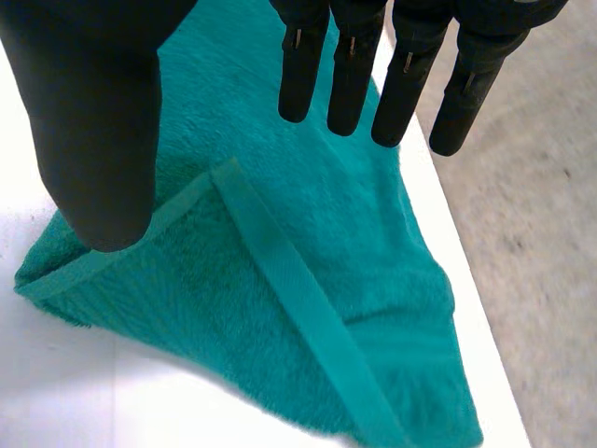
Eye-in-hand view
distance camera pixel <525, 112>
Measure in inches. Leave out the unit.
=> 22.2
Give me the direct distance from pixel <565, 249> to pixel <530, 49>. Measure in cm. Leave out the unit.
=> 32.0
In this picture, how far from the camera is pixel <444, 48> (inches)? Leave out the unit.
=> 26.6
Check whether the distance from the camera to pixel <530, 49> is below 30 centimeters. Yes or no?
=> no
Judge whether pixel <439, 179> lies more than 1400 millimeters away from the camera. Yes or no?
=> no
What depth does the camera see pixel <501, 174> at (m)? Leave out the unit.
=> 0.574
